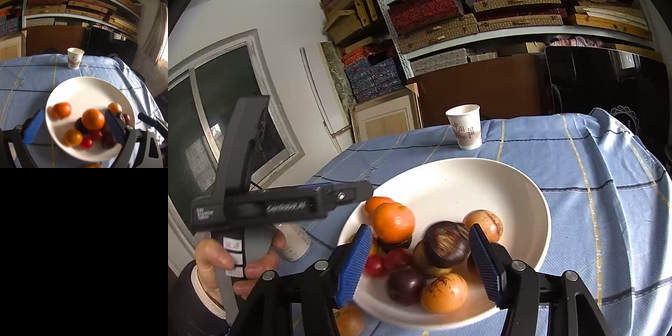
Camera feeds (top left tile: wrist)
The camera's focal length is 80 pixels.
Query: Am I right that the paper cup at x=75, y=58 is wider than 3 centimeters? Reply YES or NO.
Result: YES
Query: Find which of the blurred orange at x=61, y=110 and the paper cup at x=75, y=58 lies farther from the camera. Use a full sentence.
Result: Between the blurred orange at x=61, y=110 and the paper cup at x=75, y=58, the greater distance from the camera belongs to the paper cup.
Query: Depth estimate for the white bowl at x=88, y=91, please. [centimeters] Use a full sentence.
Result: In this image, the depth of the white bowl at x=88, y=91 is roughly 27.5 centimeters.
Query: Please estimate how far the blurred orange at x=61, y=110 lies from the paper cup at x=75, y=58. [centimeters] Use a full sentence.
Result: A string stretched from the blurred orange at x=61, y=110 to the paper cup at x=75, y=58 would measure 23.2 centimeters.
